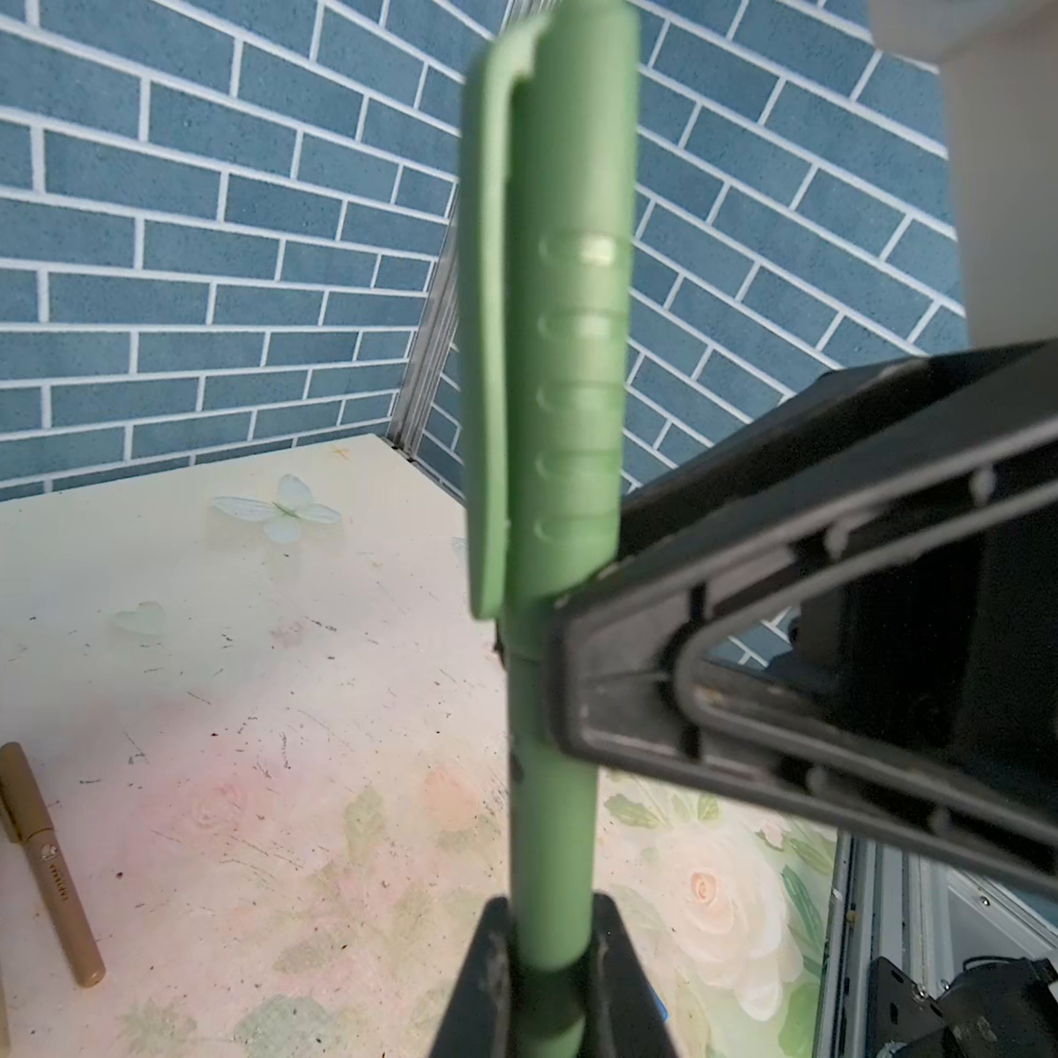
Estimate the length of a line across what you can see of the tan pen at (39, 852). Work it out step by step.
Actual size: about 13.5 cm
Edge pixels: (0, 748), (89, 985)
Size in the image = sqrt((89 - 0)^2 + (985 - 748)^2) = 253 px
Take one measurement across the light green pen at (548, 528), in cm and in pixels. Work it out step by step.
Actual size: about 1.6 cm
Edge pixels: (468, 526), (617, 530)
Size in the image = sqrt((617 - 468)^2 + (530 - 526)^2) = 149 px
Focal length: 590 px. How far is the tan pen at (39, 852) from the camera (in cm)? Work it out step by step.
Distance from the camera = focal length * actual size / size in the image = 590 * 13.5 / 253 = 31.5 cm
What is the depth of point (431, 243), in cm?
68.9
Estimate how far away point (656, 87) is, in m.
0.577
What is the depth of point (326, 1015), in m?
0.319
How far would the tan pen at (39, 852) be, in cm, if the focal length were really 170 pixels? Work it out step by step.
Distance from the camera = focal length * actual size / size in the image = 170 * 13.5 / 253 = 9.1 cm
